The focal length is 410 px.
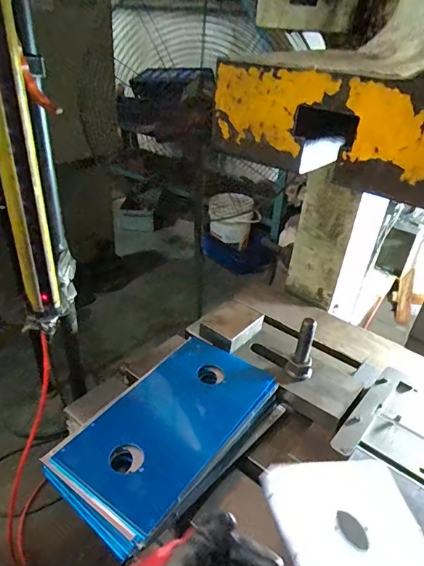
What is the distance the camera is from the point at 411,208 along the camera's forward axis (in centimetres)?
112.9

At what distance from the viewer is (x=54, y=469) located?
0.455 meters

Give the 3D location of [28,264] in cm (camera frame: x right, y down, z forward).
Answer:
(-23.5, -2.3, 52.1)

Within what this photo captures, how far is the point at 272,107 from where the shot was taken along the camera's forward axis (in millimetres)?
283

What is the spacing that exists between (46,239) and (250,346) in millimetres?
351

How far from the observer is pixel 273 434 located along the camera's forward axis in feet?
1.860

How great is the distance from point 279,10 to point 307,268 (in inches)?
19.04

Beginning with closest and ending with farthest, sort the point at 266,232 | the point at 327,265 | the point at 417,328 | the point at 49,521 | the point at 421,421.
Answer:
the point at 417,328
the point at 421,421
the point at 327,265
the point at 49,521
the point at 266,232

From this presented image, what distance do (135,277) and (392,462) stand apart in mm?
1798

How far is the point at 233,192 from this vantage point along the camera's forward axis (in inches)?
103.65

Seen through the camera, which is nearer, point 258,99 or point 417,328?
point 258,99

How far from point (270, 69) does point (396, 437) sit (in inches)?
18.37

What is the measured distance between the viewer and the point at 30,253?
19.76 inches

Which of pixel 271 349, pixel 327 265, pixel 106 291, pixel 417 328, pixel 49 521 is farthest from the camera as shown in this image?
pixel 106 291

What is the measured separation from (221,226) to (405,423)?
211.5 centimetres

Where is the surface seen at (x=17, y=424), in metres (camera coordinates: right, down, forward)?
(-0.704, 0.514, 1.442)

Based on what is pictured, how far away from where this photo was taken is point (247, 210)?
267.7cm

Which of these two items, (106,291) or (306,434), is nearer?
(306,434)

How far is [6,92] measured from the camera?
1.354 feet

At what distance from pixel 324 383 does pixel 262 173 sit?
6.673 ft

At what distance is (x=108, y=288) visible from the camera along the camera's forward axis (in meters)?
2.201

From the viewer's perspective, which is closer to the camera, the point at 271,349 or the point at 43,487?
the point at 271,349

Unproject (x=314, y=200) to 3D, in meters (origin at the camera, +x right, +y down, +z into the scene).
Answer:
(0.191, -0.155, 0.791)
